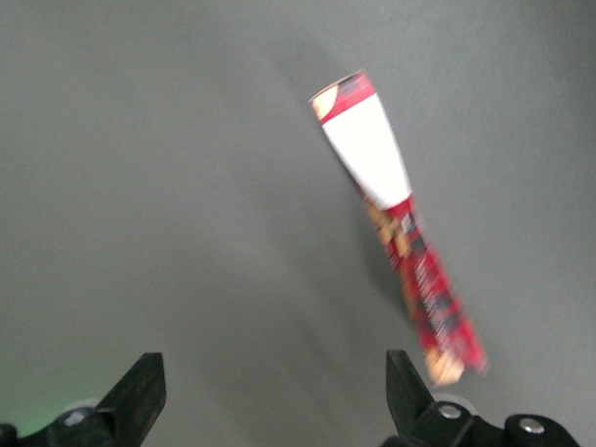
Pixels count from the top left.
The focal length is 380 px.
[INFO] the point at 426,220 depth estimate: 34.6cm
[INFO] the point at 127,143 observed depth: 39.3cm
[INFO] greater camera distance (the point at 408,13, the point at 215,364): The point at 215,364
[INFO] the point at 150,66 distance from lens: 37.1cm
[INFO] greater camera distance (the point at 189,370, the point at 356,144): The point at 189,370
